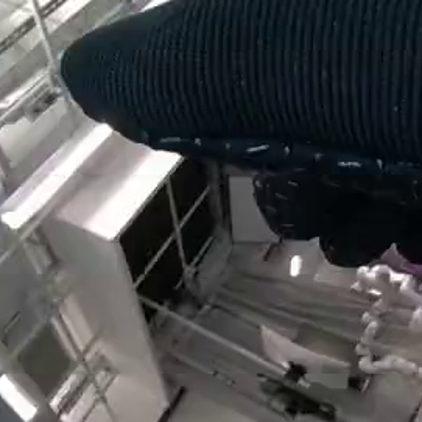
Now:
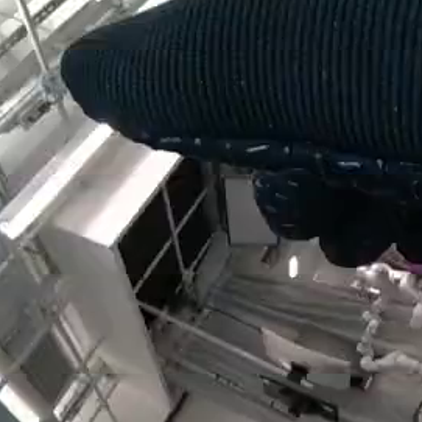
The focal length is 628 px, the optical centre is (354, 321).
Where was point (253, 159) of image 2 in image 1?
on the gripper
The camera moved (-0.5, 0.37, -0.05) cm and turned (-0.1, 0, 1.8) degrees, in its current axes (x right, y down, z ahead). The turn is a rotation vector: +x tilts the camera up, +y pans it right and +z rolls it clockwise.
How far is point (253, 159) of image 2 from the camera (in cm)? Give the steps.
Same point in image 1: it moves with the camera, so can't triangulate
Estimated depth ≈ 9.0 cm
